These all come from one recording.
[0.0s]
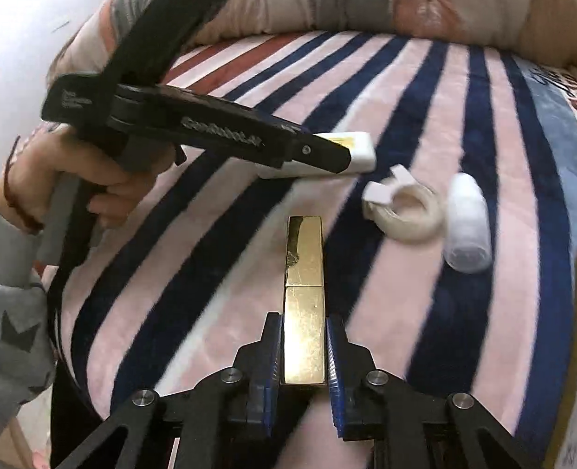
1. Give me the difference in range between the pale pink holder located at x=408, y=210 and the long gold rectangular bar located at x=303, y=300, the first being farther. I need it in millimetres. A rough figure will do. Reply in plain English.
It's 35 mm farther away.
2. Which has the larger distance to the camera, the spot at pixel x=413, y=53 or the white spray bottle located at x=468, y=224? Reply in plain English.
I'd go with the spot at pixel x=413, y=53.
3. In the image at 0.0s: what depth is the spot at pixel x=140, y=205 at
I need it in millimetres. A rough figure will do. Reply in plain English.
It's 217 mm away.
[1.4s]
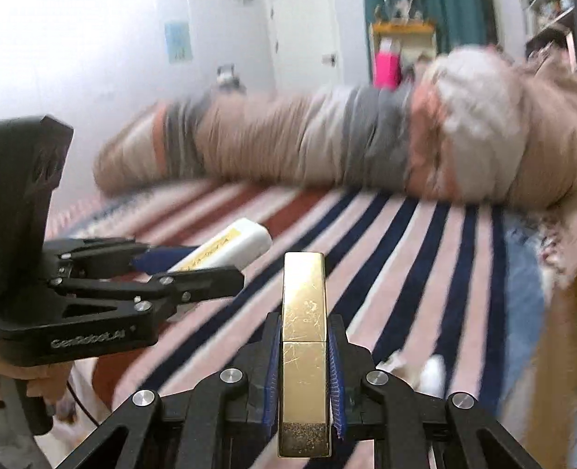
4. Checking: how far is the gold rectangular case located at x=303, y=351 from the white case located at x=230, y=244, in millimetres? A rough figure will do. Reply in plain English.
About 74 mm.
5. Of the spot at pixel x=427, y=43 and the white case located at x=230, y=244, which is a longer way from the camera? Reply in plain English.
The farther one is the spot at pixel x=427, y=43.
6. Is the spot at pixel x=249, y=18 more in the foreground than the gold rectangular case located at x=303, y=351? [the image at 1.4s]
no
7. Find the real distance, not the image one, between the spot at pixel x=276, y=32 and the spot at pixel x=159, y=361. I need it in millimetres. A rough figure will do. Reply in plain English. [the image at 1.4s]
roughly 3709 mm
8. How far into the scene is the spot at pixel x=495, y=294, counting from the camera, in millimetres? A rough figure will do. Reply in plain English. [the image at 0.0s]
It's roughly 117 mm from the lens.
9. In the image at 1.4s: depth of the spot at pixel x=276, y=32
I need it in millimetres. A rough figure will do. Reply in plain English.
Somewhere near 2889 mm.
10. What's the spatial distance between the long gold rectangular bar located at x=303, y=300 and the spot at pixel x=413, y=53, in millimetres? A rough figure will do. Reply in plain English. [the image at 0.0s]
Roughly 419 mm in a straight line.
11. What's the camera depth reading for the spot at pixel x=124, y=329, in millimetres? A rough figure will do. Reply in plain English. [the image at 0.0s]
Somewhere near 148 mm.
